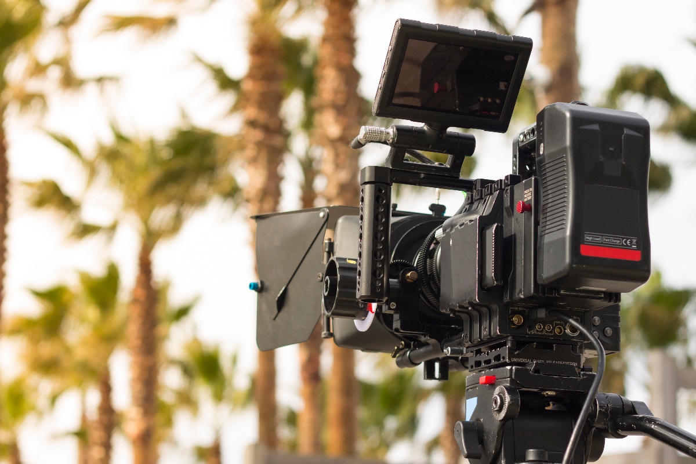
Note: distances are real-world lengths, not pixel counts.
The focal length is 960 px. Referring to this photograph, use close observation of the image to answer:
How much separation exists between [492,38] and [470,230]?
52 cm

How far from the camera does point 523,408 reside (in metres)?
2.37

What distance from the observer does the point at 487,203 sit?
237cm

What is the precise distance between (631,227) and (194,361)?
63.5 ft

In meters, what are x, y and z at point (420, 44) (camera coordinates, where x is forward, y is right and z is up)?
(2.44, 0.19, 0.48)

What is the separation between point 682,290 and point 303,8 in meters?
8.06

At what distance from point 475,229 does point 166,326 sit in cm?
1839

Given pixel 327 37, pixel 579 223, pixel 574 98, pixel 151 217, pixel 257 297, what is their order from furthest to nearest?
pixel 151 217 → pixel 327 37 → pixel 574 98 → pixel 257 297 → pixel 579 223

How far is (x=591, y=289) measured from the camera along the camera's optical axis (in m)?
2.15

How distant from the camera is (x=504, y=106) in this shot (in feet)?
8.58

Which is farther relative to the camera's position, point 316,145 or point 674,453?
point 316,145

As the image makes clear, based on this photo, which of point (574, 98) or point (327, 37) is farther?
point (327, 37)

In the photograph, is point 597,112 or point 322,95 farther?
point 322,95

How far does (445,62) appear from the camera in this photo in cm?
250

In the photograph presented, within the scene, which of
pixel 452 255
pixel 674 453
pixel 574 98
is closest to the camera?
pixel 452 255

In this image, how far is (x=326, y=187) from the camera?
31.5 feet

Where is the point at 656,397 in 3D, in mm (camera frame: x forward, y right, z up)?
(6363, 2045, -1099)

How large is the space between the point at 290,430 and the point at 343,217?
67.5ft

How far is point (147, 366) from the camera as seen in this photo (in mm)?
15445

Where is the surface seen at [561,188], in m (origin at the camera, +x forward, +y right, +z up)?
(2.12, 0.47, 0.10)

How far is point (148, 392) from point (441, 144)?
532 inches

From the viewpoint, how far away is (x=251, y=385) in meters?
22.4

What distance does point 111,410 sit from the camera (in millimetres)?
18625
